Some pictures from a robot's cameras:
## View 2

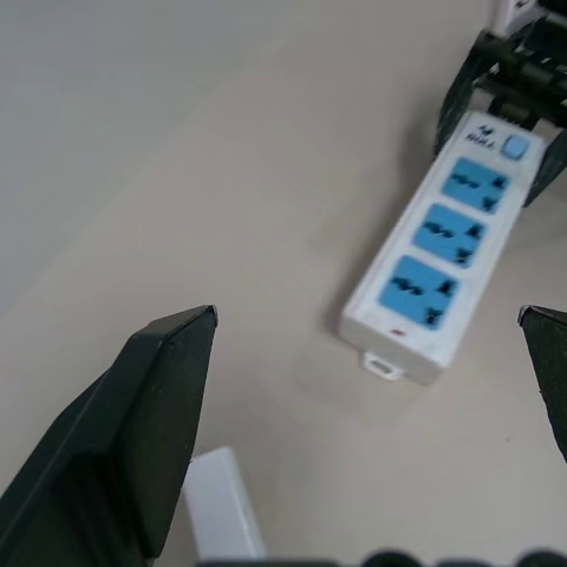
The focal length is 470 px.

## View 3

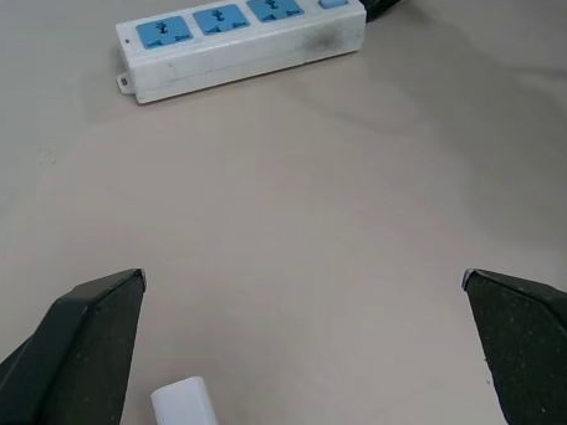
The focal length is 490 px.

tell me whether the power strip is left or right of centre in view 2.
right

